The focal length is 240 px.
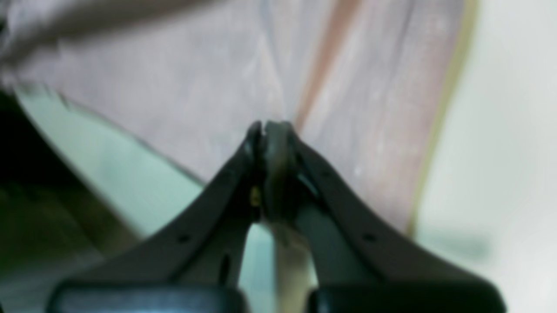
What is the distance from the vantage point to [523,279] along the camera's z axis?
0.254ft

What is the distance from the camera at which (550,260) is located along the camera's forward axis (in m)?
0.074

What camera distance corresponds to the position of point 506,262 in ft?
0.261

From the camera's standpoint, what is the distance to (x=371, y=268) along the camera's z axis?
0.049m

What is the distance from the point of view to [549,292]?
75mm

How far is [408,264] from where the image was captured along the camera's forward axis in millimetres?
50

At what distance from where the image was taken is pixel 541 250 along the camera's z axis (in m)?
0.075

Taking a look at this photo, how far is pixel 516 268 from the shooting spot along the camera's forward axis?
0.078 meters
